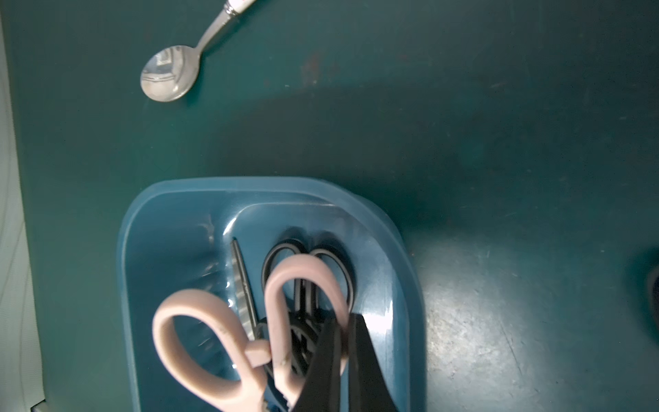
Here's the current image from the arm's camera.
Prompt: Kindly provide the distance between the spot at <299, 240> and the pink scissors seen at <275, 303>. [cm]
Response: About 6.2 centimetres.

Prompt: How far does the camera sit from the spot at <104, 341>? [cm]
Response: Around 26.0 centimetres.

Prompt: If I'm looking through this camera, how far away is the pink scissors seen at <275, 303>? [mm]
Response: About 95 millimetres from the camera.

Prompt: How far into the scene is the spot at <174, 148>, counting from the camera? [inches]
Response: The depth is 7.8 inches.

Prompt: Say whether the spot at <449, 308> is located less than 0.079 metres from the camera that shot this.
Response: nope

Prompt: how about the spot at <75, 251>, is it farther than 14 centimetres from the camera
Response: yep

